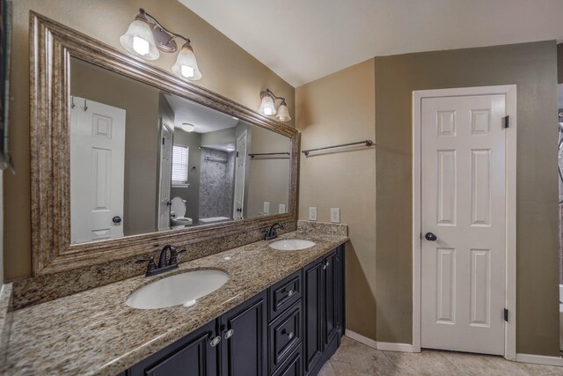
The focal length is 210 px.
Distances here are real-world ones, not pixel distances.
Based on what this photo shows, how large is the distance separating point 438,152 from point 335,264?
1208 mm

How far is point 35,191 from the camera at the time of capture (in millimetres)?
788

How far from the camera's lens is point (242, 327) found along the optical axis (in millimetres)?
921

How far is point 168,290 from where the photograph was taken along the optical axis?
1.06m

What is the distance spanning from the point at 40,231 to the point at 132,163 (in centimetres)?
42

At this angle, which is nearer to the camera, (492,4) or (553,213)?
(492,4)

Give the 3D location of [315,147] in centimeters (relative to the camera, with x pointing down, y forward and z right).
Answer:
(-41, 214, 34)

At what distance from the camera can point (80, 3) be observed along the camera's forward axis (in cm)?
92

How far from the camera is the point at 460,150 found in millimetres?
1655

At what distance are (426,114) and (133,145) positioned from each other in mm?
2028

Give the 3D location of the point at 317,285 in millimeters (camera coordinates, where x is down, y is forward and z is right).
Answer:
(681, 1486, 248)

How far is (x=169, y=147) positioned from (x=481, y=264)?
7.76 ft

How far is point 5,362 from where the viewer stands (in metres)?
0.51

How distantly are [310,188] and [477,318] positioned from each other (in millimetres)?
1651

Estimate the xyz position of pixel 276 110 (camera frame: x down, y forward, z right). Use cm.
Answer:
(-74, 203, -5)

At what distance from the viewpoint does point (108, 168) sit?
0.98 meters

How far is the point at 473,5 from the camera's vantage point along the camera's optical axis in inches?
51.0

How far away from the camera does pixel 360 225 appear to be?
1.85m

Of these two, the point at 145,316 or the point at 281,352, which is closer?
the point at 145,316

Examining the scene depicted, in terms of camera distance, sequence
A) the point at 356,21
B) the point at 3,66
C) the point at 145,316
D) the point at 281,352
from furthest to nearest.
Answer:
1. the point at 356,21
2. the point at 281,352
3. the point at 145,316
4. the point at 3,66

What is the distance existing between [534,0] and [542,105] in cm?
71

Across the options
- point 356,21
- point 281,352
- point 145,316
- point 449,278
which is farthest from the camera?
point 449,278

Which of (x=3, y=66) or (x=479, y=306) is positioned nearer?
(x=3, y=66)
